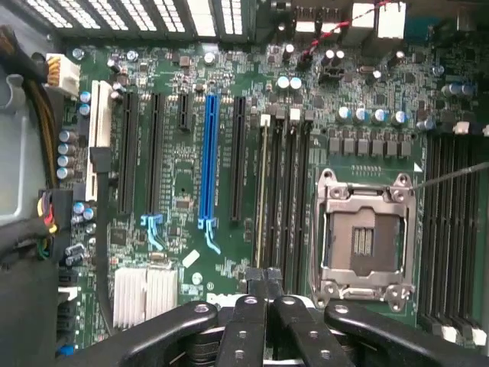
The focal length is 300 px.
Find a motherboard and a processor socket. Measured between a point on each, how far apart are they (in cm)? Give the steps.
Motherboard: pixel (255, 158), depth ≈ 22.5 cm
Processor socket: pixel (364, 222), depth ≈ 22.0 cm
Offset in the image plane ≈ 9.2 cm
Depth offset = 22.5 - 22.0 = 0.5 cm
Straight-line distance = sqrt(offset in the image plane^2 + depth offset^2) = sqrt(9.2^2 + 0.5^2) = 9.2 cm
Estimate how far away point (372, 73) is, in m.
0.215
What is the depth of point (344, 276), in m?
0.218
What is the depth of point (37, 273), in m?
0.184
